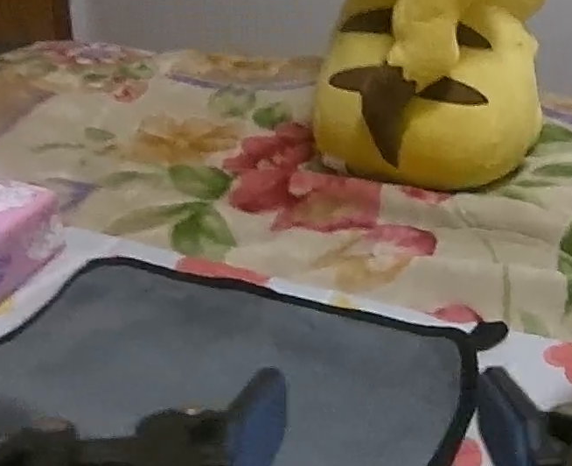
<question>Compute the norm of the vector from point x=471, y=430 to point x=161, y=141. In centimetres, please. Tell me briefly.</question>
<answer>The segment joining point x=471, y=430 and point x=161, y=141 has a length of 53.4 cm.</answer>
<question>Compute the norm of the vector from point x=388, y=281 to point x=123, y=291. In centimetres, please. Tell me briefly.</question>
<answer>The segment joining point x=388, y=281 and point x=123, y=291 has a length of 20.5 cm.</answer>
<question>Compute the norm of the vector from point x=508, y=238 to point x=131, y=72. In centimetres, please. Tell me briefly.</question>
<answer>The segment joining point x=508, y=238 and point x=131, y=72 has a length of 63.1 cm.</answer>
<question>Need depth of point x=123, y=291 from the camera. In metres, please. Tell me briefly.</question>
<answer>Point x=123, y=291 is at a depth of 0.458 m.</answer>
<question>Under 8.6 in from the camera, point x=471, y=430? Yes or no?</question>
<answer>No.</answer>
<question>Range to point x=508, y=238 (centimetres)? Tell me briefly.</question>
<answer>From where the picture was taken, point x=508, y=238 is about 54.9 cm away.</answer>
